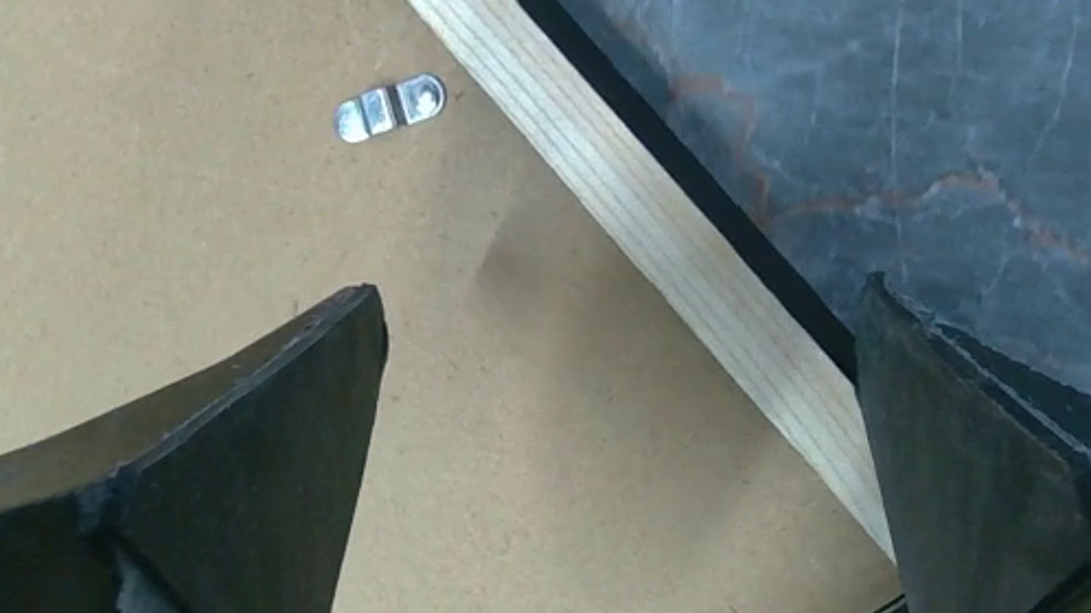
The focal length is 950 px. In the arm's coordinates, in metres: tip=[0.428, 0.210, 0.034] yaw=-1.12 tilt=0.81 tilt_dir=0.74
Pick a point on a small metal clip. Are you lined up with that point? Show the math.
Small metal clip: at (395, 106)
Going straight down, the gripper lands at: (649, 279)
Offset right in the image ≈ -0.047 m
Offset up in the image ≈ 0.031 m
Image right, in the arm's axes = (cos(yaw), sin(yaw)) = (cos(-1.12), sin(-1.12)) = (0.436, -0.900)
Image up, in the arm's axes = (-sin(yaw), cos(yaw)) = (0.900, 0.436)
Move = offset right * image right + offset up * image up = -0.047 * (0.436, -0.900) + 0.031 * (0.900, 0.436) = (0.007, 0.056) m
Goal = tip + move = (0.428, 0.210) + (0.007, 0.056) = (0.435, 0.266) m
Length of the move = sqrt(0.007^2 + 0.056^2) = 0.056 m
Lined up (within 0.02 m)? 0.056 >= 0.02, so no
